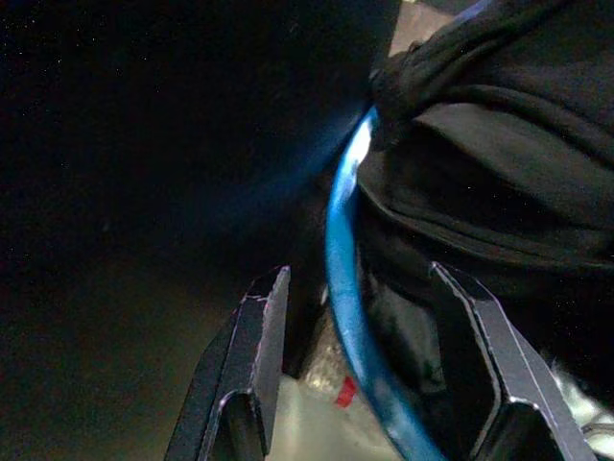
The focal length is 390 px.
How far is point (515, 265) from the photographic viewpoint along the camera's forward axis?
14.5cm

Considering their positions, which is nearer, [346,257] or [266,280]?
[266,280]

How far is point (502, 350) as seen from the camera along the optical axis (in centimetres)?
7.4

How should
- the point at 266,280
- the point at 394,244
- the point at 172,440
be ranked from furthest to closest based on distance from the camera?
the point at 394,244, the point at 266,280, the point at 172,440

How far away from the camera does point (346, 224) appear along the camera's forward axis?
0.200m

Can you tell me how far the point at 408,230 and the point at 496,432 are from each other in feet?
0.370

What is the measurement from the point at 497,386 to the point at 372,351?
0.109 m

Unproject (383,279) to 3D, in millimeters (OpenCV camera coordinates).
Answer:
(35, 23, 185)

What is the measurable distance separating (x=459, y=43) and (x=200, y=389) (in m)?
0.196

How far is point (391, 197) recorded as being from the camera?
0.628 ft

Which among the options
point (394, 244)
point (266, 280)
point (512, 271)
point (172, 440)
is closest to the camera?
point (172, 440)

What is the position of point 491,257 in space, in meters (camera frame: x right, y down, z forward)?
(0.069, 0.010, 0.149)

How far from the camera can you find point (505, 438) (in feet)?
0.229

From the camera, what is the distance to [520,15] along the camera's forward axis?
0.182 m

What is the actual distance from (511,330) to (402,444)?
3.85 inches

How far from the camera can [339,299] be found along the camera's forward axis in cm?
18.9

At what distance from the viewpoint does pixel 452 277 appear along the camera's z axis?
0.323 ft

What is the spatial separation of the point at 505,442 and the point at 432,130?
13.8 cm

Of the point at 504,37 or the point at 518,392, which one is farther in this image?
the point at 504,37

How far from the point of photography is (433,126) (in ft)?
0.575

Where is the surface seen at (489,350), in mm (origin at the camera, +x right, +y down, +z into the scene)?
(34, 23, 74)
